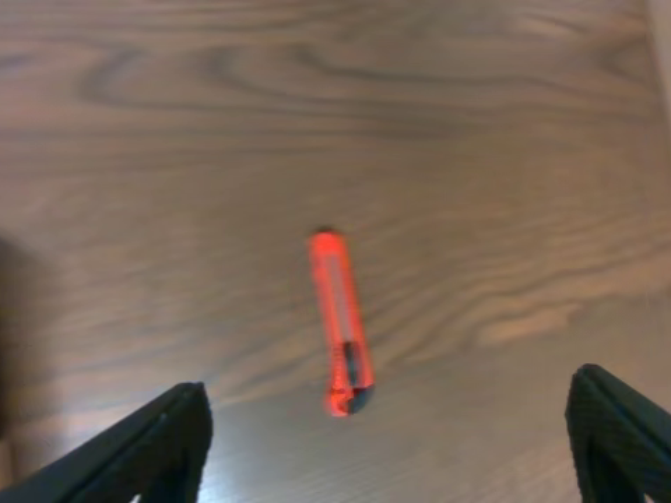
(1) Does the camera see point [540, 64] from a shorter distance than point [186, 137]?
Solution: no
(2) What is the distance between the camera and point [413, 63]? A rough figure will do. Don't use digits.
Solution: sixteen inches
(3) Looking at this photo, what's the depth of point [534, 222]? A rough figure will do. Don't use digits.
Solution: seventeen inches
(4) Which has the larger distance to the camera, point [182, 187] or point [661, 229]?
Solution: point [661, 229]
